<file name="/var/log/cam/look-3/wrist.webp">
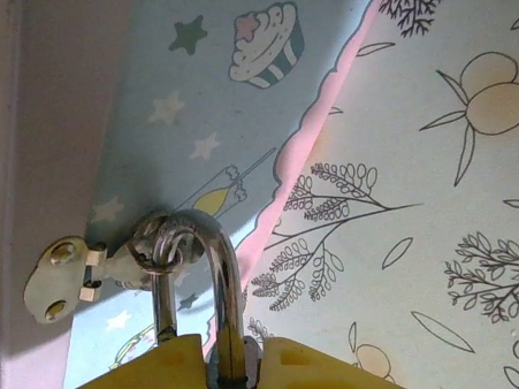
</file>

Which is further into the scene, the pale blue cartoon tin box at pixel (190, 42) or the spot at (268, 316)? The spot at (268, 316) lies farther out.
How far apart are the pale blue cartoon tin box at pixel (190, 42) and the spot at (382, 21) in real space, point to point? It's about 46 millimeters.
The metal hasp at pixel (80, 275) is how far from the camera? I'd estimate 93 millimeters.
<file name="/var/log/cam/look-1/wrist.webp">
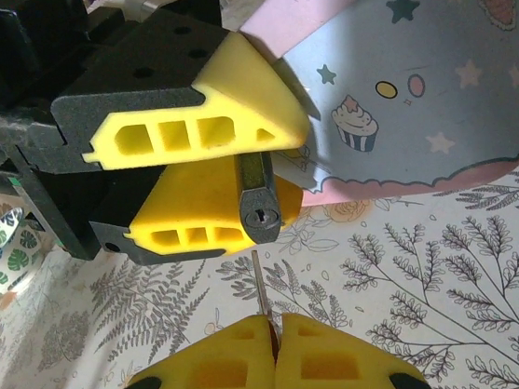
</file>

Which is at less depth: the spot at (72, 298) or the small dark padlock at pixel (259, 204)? Going with the small dark padlock at pixel (259, 204).
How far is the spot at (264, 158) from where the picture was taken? Roughly 114 millimeters.
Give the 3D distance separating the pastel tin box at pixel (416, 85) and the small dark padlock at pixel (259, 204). Around 55 millimeters.
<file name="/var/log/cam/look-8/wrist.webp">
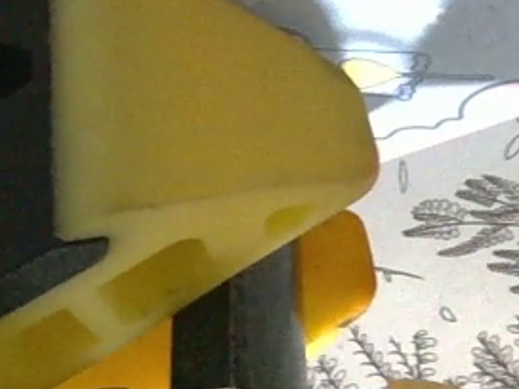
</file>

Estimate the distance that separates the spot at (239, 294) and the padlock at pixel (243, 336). They're about 5 millimeters apart.
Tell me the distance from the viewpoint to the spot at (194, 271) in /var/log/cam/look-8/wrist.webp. About 73 millimeters from the camera.
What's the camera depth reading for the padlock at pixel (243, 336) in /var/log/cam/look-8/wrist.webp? Roughly 84 millimeters from the viewpoint.
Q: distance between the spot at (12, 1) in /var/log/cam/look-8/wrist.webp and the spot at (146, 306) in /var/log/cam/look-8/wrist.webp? Looks like 32 millimeters.
